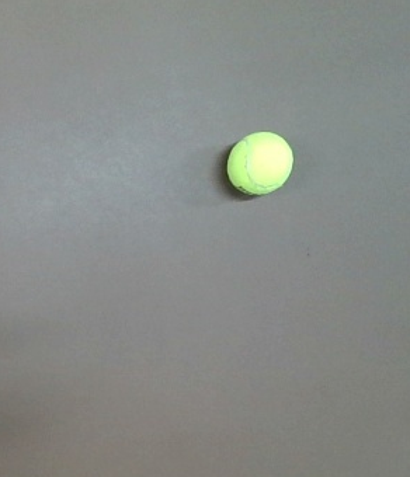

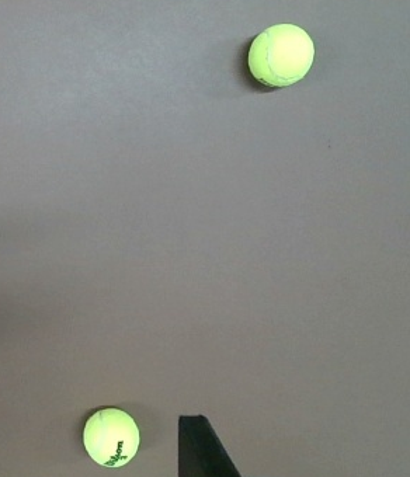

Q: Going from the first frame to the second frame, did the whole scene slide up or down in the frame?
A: up
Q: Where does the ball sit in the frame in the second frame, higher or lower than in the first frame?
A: higher
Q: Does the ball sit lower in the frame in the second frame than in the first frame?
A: no
